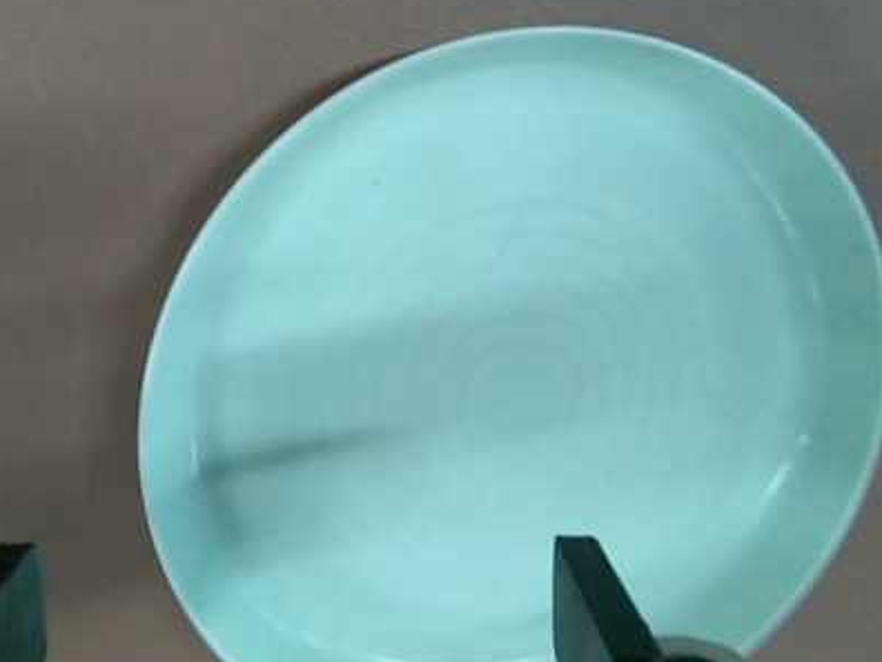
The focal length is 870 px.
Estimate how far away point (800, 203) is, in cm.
21.0
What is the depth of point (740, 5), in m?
0.205
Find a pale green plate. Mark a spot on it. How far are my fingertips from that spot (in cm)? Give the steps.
Where the fingertips would meet: pixel (302, 557), depth ≈ 16.4 cm
Pale green plate: pixel (551, 286), depth ≈ 21.1 cm
Ahead = object depth - fingertip depth = 21.1 - 16.4 = 4.7 cm
Right of the fingertips ≈ 5.8 cm
Down from the fingertips ≈ -4.9 cm
Distance = sqrt(ahead^2 + right^2 + down^2) = sqrt(4.7^2 + 5.8^2 + (-4.9)^2) = 8.9 cm
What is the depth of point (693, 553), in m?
0.236
